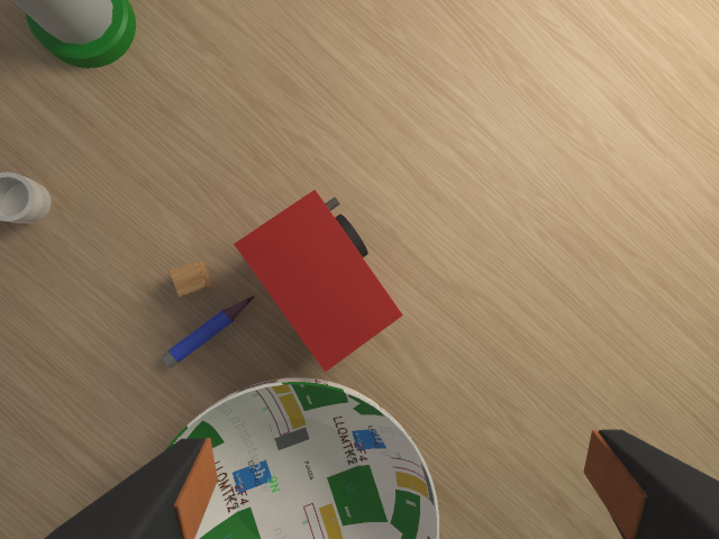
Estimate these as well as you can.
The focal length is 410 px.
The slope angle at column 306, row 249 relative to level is 0°.
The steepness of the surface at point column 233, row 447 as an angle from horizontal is 34°.
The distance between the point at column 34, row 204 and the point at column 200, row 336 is 7 in.
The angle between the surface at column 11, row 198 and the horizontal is 1°.
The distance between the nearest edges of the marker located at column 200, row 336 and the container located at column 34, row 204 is 7 in.
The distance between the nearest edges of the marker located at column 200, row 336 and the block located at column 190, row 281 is 1 in.
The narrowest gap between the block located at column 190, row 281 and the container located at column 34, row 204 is 5 in.
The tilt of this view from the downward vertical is 6°.
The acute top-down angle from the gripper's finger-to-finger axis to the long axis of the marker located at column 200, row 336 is 36°.
